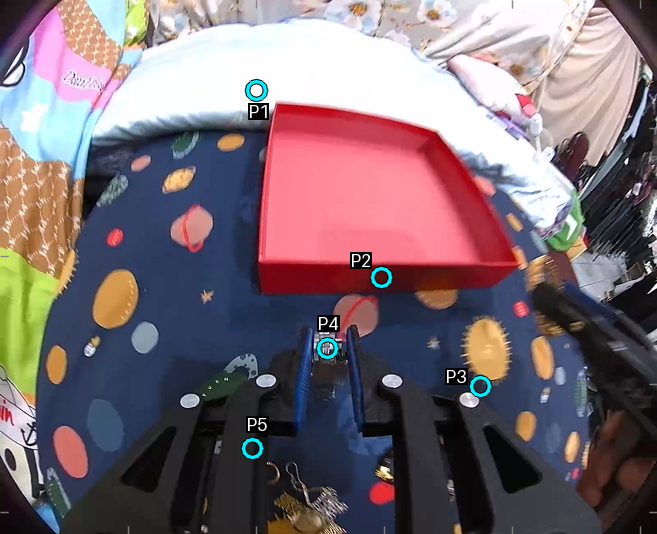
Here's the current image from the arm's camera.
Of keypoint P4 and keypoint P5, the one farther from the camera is keypoint P4.
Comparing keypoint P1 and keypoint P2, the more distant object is keypoint P1.
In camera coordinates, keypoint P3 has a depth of 17.8 centimeters.
